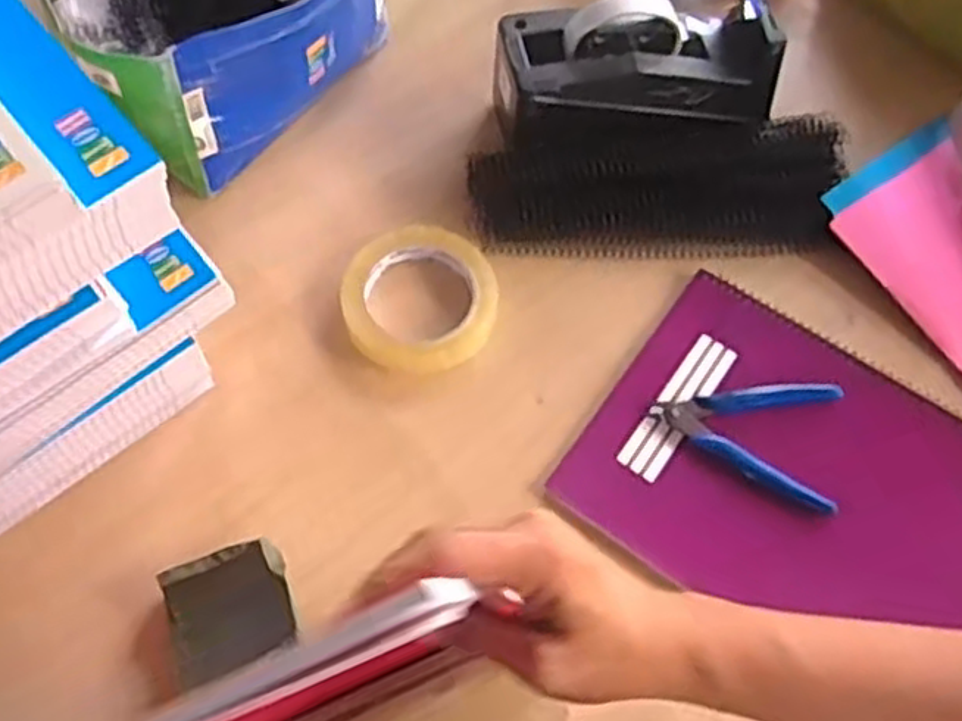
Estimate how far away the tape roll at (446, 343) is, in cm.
65.3
